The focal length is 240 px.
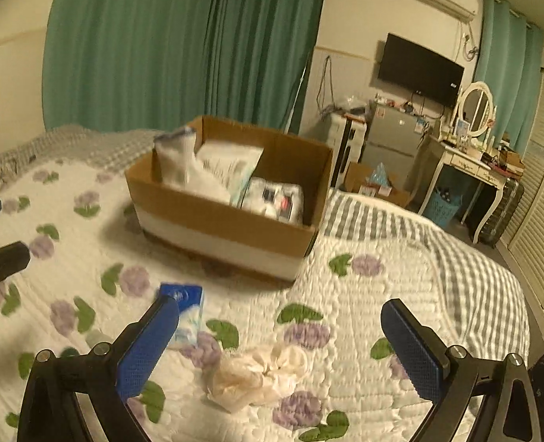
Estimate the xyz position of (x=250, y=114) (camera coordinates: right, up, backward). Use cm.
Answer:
(-19.8, 97.0, -205.0)

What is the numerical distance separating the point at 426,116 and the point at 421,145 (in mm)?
267

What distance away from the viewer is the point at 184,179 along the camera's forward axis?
27.0cm

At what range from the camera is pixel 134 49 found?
37.86 inches

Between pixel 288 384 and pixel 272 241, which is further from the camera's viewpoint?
pixel 272 241

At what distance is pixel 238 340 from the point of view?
0.230 m

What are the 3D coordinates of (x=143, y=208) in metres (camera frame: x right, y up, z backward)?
(-0.146, 0.015, -0.249)

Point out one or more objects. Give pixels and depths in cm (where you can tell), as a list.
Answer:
- white quilt (359,309): 24.9 cm
- white plastic pack (230,168): 32.8 cm
- printed wrapped pack (277,199)

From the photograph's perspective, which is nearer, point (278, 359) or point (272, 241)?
point (278, 359)

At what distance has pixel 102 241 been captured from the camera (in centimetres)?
28.2

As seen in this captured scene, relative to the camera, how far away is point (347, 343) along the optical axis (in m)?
0.217

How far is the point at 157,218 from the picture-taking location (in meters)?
0.252

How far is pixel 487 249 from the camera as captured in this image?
1561 millimetres

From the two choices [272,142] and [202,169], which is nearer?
[202,169]

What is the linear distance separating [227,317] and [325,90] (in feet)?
6.512

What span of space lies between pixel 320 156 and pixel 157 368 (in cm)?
34.4

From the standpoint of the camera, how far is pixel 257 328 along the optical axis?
245 millimetres

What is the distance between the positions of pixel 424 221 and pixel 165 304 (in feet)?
2.076
